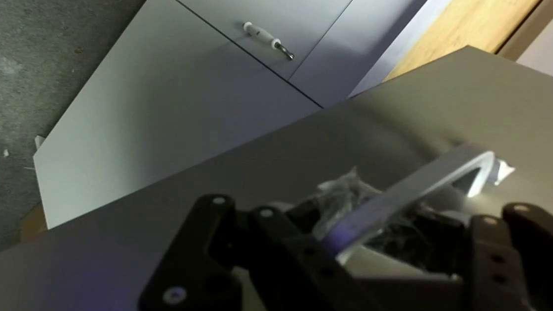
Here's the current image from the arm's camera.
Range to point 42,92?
That's 1026 mm.

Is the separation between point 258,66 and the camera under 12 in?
No.

